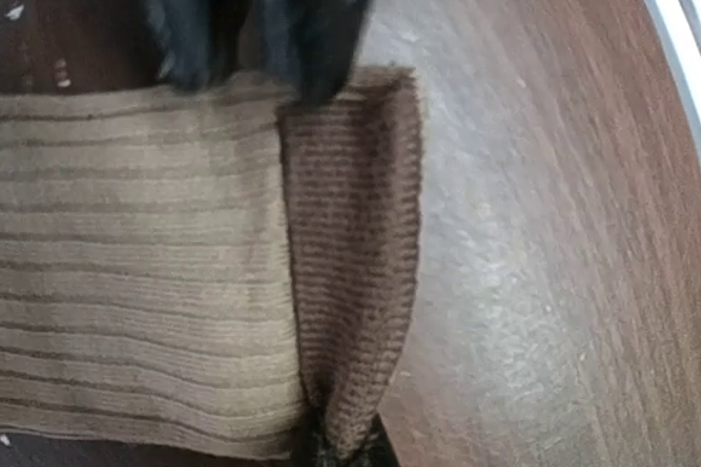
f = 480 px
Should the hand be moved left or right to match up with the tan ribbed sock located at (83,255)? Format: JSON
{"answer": "left"}
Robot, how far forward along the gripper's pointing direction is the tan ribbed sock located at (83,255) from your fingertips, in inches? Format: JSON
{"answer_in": 0.5}
